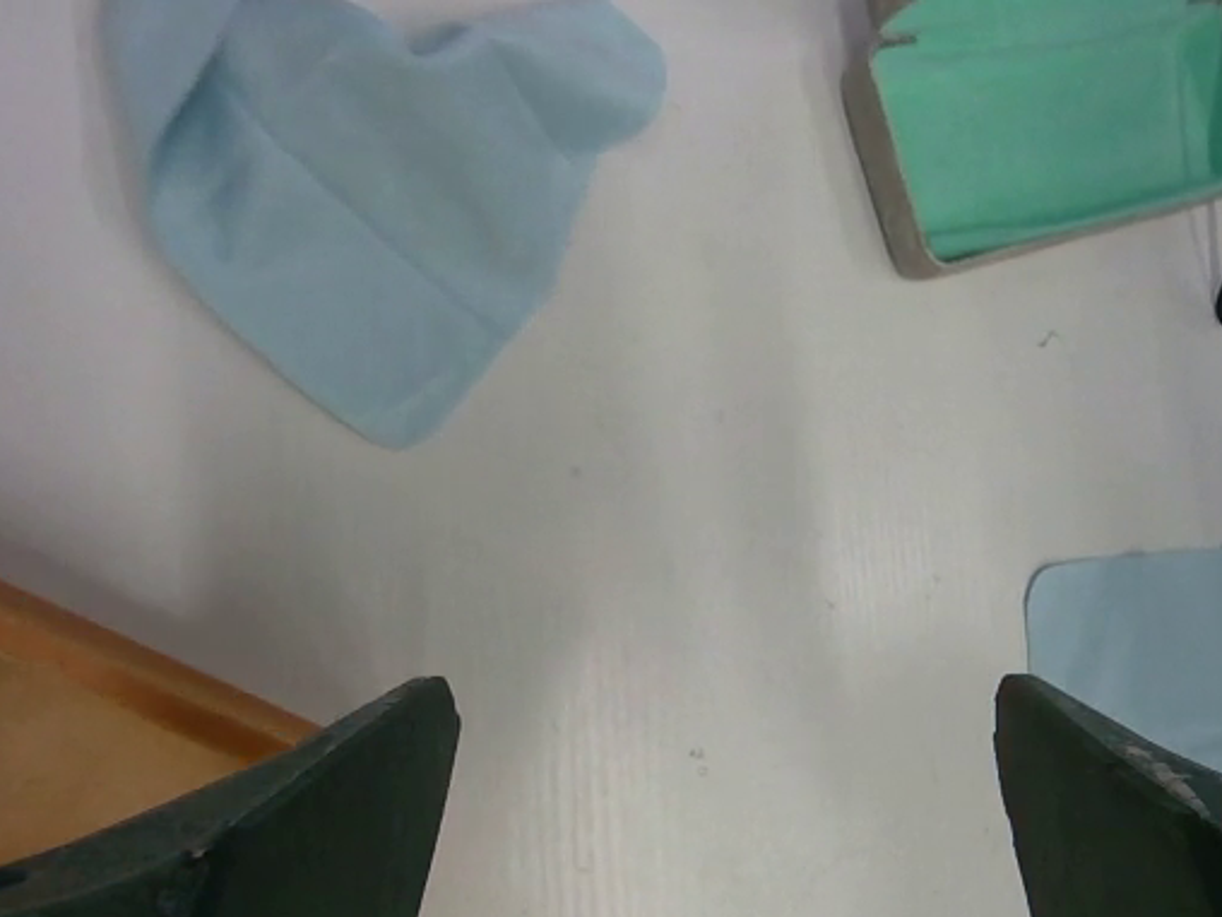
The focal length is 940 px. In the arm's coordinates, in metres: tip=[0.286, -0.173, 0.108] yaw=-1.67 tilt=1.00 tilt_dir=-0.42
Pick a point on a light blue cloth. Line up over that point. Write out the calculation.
Light blue cloth: at (369, 191)
Where the gripper would land: (556, 668)
Offset right in the picture ≈ -0.047 m
Offset up in the picture ≈ 0.107 m
Picture right, in the arm's axes = (cos(yaw), sin(yaw)) = (cos(-1.67), sin(-1.67)) = (-0.099, -0.995)
Picture up, in the arm's axes = (-sin(yaw), cos(yaw)) = (0.995, -0.099)
Move = offset right · picture right + offset up · picture up = -0.047 · (-0.099, -0.995) + 0.107 · (0.995, -0.099) = (0.111, 0.036) m
New position = tip + move = (0.286, -0.173) + (0.111, 0.036) = (0.397, -0.137) m
Distance to move = √(0.111² + 0.036²) = 0.117 m
Lined up before the move (within 0.02 m)? 0.117 ≥ 0.02, so no
